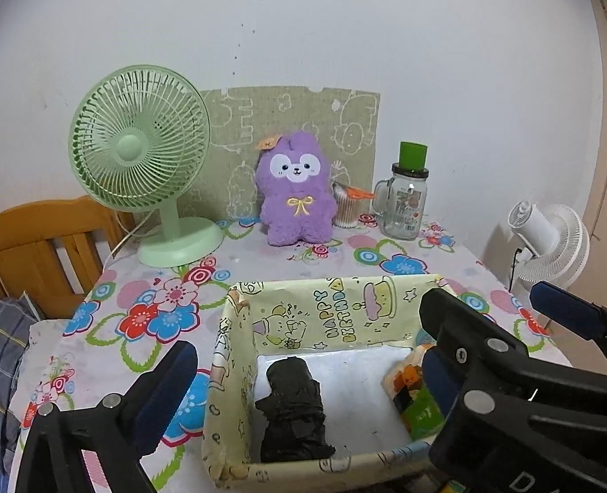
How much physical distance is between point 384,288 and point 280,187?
0.29 m

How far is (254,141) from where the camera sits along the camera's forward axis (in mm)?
522

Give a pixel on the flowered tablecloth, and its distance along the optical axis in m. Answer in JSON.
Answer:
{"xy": [145, 310], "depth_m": 0.323}

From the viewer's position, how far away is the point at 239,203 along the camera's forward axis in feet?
1.90

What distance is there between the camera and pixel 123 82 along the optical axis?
0.808 feet

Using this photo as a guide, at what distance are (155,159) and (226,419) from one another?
1.037 feet

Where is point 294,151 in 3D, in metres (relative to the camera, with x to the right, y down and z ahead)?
(-0.016, -0.177, 0.489)

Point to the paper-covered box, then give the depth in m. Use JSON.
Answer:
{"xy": [234, 381], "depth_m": 0.161}

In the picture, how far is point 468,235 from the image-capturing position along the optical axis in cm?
70.6

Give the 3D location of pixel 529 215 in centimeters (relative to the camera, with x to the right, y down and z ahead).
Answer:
(57.2, -9.2, 51.5)

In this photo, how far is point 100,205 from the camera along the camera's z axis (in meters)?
0.47

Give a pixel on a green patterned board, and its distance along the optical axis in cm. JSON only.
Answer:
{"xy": [307, 109], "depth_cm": 50.6}

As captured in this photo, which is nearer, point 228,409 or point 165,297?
point 228,409

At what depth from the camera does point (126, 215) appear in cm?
51.2

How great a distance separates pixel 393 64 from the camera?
1.542 ft

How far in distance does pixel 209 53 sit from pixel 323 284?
49.9cm

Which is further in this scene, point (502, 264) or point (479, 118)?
point (502, 264)

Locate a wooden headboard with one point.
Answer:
(39,244)

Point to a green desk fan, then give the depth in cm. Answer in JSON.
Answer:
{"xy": [141, 142], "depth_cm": 28.4}

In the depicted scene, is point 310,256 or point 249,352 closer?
point 249,352

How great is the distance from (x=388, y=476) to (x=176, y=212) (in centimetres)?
47.9

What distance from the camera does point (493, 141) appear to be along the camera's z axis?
57.2 centimetres

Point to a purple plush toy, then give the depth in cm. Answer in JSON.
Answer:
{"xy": [296, 195], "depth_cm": 46.0}
